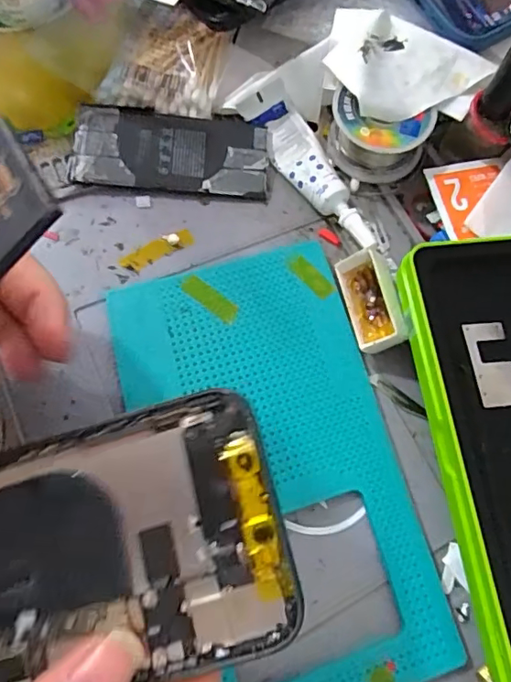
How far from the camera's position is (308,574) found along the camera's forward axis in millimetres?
227

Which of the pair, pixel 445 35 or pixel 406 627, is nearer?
pixel 406 627

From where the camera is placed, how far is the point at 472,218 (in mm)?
269

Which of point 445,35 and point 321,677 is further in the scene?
point 445,35

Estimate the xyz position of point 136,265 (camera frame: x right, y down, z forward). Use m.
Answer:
(-0.058, -0.039, 0.272)

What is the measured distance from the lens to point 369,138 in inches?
10.42

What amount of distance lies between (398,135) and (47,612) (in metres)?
0.251

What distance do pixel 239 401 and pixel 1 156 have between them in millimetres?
96

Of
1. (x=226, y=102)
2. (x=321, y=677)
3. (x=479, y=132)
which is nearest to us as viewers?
(x=321, y=677)

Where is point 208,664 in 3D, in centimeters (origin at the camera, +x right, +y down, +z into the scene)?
(-1.2, 8.9, 15.3)

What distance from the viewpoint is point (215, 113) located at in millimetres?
301

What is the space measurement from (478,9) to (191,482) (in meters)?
0.286

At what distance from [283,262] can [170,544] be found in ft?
0.499

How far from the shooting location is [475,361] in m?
0.235

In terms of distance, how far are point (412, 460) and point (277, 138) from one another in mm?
189

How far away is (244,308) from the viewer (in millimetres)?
264

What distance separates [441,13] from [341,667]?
32.4 cm

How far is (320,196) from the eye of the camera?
0.910 feet

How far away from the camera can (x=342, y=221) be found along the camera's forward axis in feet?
0.899

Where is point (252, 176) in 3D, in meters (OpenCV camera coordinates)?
(0.000, -0.091, 0.289)

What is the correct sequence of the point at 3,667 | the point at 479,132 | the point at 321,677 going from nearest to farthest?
the point at 3,667 → the point at 321,677 → the point at 479,132

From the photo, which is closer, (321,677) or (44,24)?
(321,677)

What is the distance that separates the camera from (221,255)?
0.276 meters
